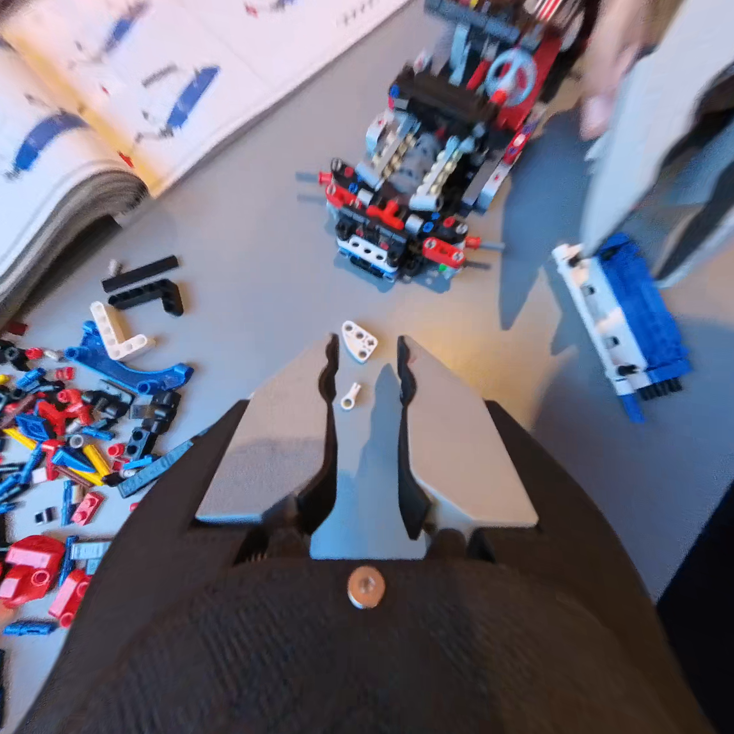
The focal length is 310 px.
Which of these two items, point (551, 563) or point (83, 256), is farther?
point (83, 256)

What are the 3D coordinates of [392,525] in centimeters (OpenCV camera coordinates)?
(1.4, 8.7, 17.2)

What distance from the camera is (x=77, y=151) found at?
177mm

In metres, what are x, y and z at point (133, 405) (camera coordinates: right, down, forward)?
(-0.134, 0.022, 0.182)

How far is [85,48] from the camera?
0.227m

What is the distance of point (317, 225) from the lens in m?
0.204

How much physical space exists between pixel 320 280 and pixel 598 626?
18.8cm

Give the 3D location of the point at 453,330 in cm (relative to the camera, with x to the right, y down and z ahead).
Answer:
(5.2, -2.2, 18.8)

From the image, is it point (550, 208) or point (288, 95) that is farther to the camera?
point (288, 95)

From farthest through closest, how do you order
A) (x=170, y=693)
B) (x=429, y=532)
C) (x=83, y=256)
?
(x=83, y=256), (x=429, y=532), (x=170, y=693)

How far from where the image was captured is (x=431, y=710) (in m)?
0.039

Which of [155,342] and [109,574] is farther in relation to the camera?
[155,342]

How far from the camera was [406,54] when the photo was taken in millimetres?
222

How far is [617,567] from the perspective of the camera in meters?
0.055

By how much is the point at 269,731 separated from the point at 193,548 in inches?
1.23

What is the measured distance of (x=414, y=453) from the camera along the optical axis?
77 mm

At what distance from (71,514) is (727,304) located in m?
0.397

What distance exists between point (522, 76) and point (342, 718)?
0.235 meters

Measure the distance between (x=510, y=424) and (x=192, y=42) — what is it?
0.329 metres

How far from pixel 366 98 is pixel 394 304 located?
0.493 feet

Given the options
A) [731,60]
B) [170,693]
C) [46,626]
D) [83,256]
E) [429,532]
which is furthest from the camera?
[83,256]

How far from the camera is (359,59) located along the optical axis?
0.732 ft

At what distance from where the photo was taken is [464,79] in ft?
0.648
